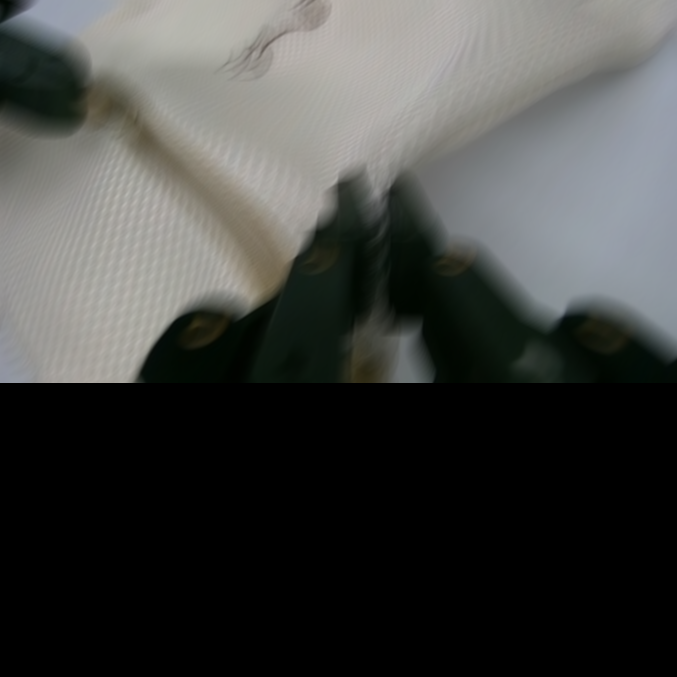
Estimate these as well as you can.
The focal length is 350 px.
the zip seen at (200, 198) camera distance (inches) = 5.2
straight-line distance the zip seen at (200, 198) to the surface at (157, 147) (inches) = 1.5
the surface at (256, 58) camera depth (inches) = 9.6
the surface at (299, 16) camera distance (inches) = 9.7
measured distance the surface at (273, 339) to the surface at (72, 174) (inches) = 6.7
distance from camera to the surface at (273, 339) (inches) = 2.1
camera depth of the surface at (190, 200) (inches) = 5.1
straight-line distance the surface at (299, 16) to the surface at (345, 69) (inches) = 2.5
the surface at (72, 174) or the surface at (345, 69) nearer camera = surface at (72, 174)
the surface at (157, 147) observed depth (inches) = 5.9
